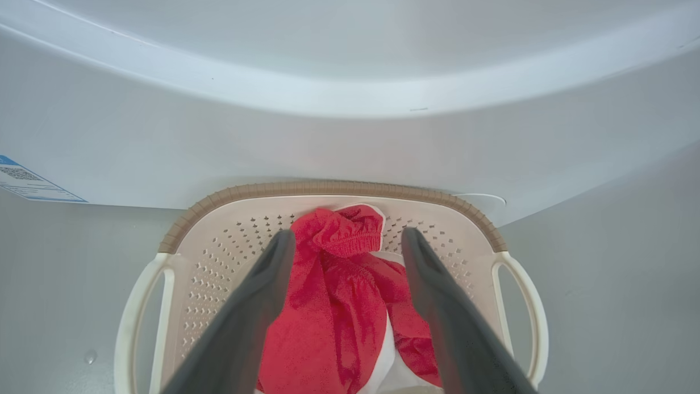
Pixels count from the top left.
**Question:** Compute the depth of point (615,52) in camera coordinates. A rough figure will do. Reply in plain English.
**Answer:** Relative to the camera, point (615,52) sits at a depth of 0.16 m.

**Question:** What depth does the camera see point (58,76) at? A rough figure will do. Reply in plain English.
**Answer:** From the viewpoint of this photo, point (58,76) is 0.16 m away.

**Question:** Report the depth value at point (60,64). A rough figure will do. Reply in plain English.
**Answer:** Looking through the camera, point (60,64) is about 0.15 m away.

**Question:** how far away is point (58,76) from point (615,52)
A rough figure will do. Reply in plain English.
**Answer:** Going straight from point (615,52) to point (58,76) covers 0.33 m.

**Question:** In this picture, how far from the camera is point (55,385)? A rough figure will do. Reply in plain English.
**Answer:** Looking through the camera, point (55,385) is about 0.26 m away.

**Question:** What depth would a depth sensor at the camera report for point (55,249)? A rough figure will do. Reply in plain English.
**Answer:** Along the camera's viewing axis, point (55,249) is 0.30 m out.

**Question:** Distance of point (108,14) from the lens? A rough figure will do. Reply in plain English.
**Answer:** Point (108,14) is at a depth of 0.14 m.

